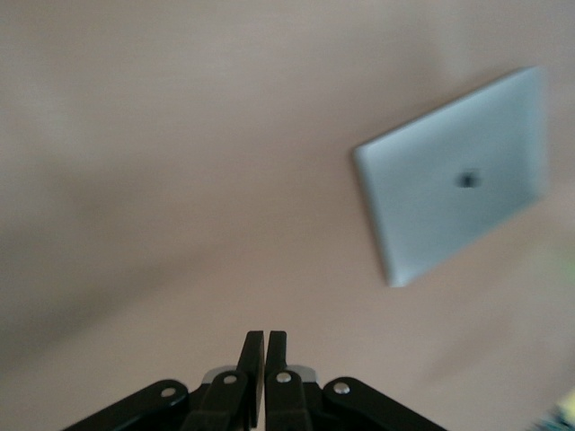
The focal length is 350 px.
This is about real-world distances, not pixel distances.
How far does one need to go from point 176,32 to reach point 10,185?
194 millimetres

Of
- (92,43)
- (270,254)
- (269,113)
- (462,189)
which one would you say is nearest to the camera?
(92,43)

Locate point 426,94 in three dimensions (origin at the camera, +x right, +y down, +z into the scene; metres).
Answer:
(0.168, -0.154, 0.427)

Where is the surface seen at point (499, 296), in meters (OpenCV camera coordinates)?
(0.360, 0.133, 0.593)

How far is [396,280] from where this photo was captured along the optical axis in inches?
18.98

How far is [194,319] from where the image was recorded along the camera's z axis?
38.8 cm

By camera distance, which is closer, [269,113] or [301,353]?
[269,113]

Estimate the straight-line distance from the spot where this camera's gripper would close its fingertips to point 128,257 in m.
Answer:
0.235

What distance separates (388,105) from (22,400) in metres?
0.497

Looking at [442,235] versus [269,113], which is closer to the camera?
[269,113]

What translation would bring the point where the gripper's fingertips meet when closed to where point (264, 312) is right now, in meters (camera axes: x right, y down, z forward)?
(-0.021, 0.050, 0.256)

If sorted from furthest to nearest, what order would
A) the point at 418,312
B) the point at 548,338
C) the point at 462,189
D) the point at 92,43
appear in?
1. the point at 548,338
2. the point at 418,312
3. the point at 462,189
4. the point at 92,43

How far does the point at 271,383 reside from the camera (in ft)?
0.377

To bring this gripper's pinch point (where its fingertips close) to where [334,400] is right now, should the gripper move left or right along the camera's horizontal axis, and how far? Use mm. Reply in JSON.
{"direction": "right", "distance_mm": 24}

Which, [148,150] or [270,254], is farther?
[270,254]

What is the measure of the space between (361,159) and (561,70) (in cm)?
35.9

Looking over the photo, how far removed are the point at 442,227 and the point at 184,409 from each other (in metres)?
0.456

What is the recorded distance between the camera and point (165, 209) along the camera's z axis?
1.131ft

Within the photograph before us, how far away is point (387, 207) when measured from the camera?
0.442 m

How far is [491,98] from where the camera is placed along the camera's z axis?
459 mm

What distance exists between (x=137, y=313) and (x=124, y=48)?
254 millimetres

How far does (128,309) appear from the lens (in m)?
0.357

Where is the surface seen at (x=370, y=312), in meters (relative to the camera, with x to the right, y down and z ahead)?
(0.113, 0.131, 0.488)

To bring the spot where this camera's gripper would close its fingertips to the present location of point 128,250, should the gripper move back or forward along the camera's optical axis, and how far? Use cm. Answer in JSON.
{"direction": "forward", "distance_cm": 17.8}

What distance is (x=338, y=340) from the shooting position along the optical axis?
478 mm

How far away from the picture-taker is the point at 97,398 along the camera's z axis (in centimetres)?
36.9

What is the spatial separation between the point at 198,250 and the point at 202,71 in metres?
0.178
